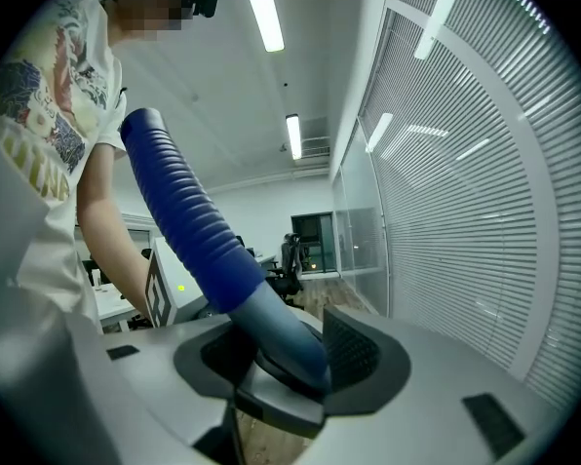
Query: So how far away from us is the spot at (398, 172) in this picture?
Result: Around 0.94 metres.
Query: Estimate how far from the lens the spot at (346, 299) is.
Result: It's about 2.23 metres away.
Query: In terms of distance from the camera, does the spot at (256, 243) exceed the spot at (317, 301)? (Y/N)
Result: Y
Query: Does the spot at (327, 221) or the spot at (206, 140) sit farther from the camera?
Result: The spot at (327, 221), I'd say.
